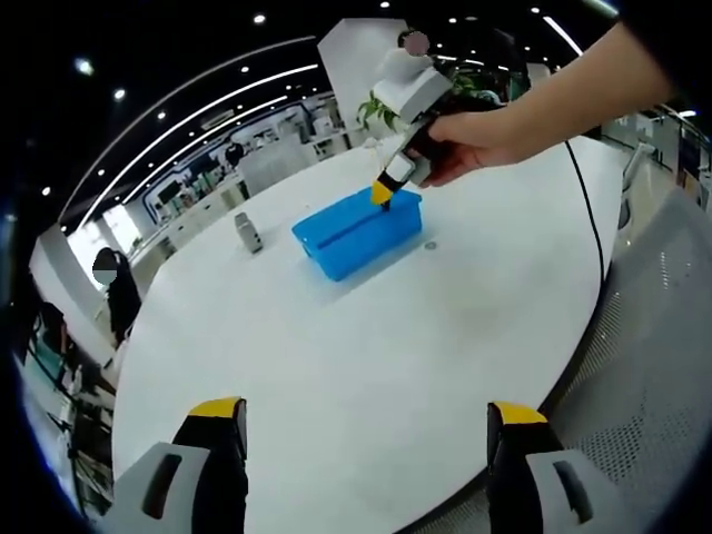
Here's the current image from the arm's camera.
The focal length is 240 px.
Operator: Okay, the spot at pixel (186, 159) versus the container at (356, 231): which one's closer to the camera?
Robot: the container at (356, 231)
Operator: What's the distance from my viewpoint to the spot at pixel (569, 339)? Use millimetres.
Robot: 156 millimetres
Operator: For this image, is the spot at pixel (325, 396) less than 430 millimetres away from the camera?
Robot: yes
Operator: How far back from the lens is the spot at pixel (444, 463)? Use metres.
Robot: 0.129 metres
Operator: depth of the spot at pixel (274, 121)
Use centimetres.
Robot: 384.8 centimetres
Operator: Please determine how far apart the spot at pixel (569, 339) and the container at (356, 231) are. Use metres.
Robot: 0.261 metres
